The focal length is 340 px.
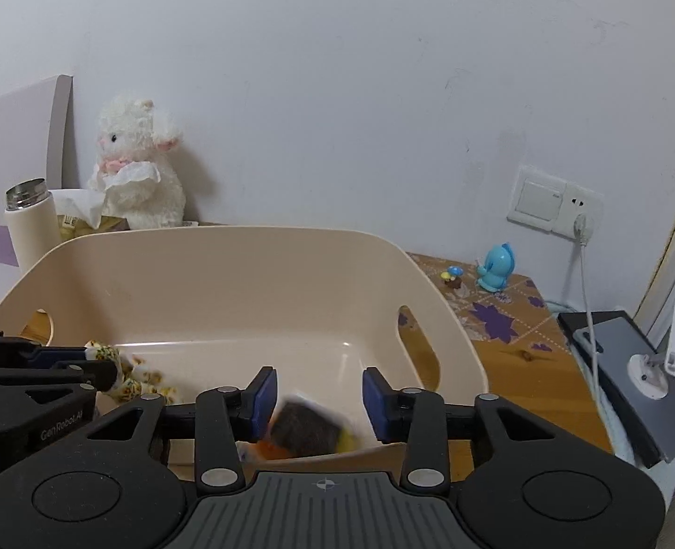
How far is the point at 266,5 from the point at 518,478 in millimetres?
557

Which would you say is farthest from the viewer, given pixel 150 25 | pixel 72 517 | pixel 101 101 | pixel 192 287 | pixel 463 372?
pixel 101 101

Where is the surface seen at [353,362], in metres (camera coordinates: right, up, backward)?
(0.015, -0.081, -0.318)

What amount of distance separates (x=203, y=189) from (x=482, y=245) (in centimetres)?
46.6

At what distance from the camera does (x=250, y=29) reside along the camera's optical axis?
1.332ft

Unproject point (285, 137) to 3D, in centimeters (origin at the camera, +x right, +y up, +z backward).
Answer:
(-7.5, 20.3, -48.8)

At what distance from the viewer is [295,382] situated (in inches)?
11.52

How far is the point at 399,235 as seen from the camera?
1.787 ft

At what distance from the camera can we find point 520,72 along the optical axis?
39.3cm

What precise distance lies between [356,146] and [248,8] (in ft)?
0.89

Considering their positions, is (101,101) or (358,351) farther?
(101,101)

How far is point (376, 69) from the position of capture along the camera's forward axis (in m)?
0.42

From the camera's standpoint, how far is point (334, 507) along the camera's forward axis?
0.159 ft

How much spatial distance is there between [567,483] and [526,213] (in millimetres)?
532

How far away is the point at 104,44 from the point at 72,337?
523 mm

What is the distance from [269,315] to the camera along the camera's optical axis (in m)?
0.32

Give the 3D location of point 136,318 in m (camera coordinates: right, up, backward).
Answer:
(-0.190, -0.039, -0.290)

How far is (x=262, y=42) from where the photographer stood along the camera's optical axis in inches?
16.39

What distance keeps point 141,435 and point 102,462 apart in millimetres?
14

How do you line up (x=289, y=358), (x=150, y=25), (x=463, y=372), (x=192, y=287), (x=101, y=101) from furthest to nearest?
(x=101, y=101)
(x=150, y=25)
(x=289, y=358)
(x=192, y=287)
(x=463, y=372)

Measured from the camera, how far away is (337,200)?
53.0cm

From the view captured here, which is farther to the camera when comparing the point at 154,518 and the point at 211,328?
the point at 211,328

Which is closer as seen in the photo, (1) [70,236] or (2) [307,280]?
(2) [307,280]
